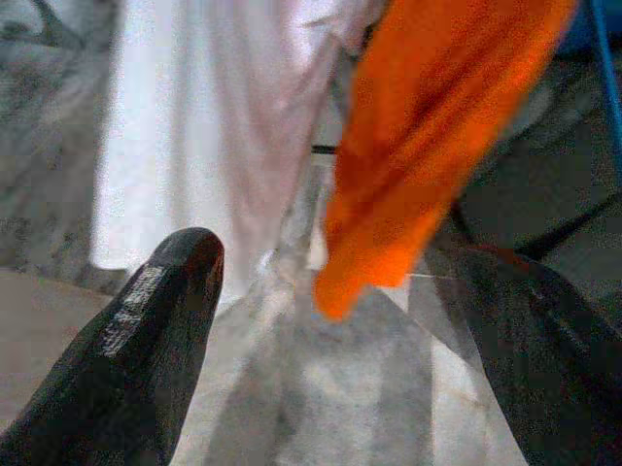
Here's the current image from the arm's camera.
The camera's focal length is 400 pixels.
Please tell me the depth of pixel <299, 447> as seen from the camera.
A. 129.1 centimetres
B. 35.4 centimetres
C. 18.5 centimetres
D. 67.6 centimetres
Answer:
D. 67.6 centimetres
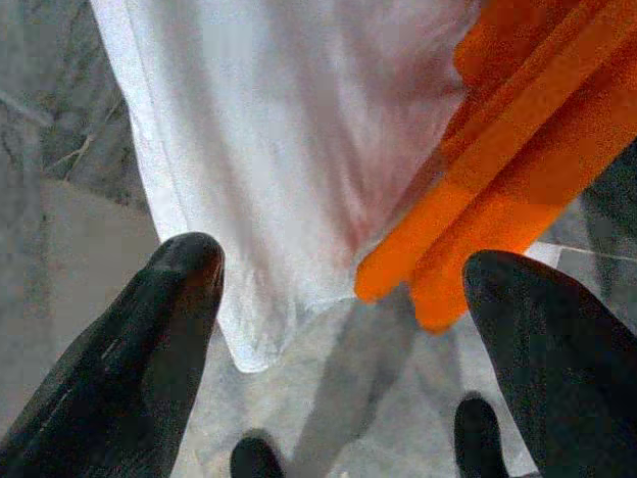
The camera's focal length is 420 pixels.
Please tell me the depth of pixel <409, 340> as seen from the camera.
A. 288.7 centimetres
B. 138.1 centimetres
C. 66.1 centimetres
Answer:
C. 66.1 centimetres
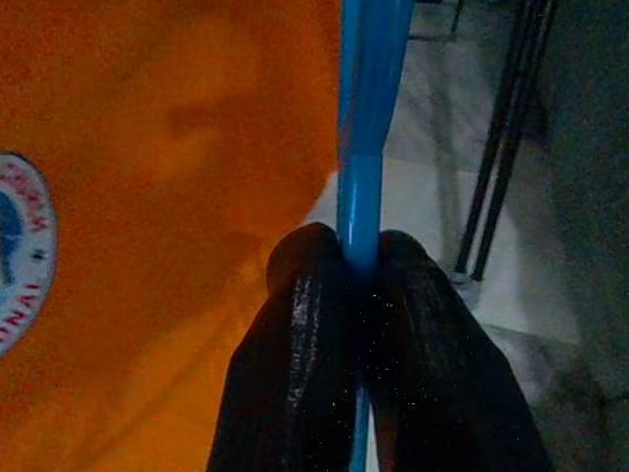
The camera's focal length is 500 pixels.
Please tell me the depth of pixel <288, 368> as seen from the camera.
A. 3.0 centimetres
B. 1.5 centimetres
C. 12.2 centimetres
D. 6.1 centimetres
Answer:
D. 6.1 centimetres
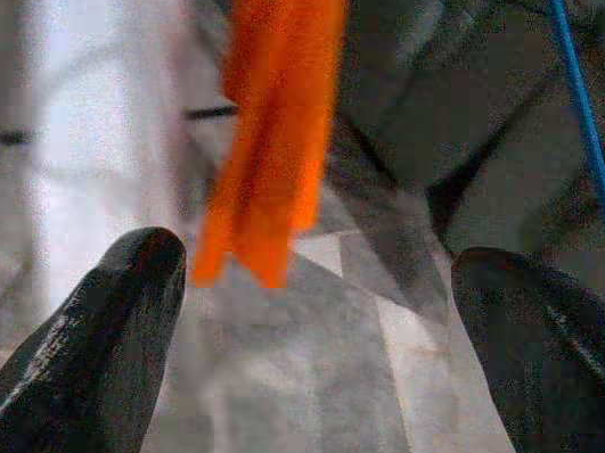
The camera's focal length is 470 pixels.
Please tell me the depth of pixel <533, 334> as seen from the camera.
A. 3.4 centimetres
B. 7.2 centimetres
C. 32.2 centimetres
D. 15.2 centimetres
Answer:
B. 7.2 centimetres
